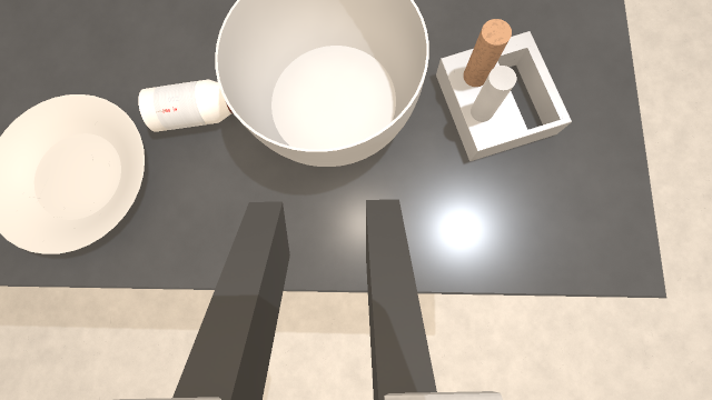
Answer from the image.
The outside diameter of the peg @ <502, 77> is 22 mm.
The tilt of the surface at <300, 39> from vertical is 23°.
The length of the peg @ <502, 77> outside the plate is 64 mm.
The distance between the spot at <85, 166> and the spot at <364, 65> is 320 mm.
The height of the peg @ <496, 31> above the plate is 70 mm.
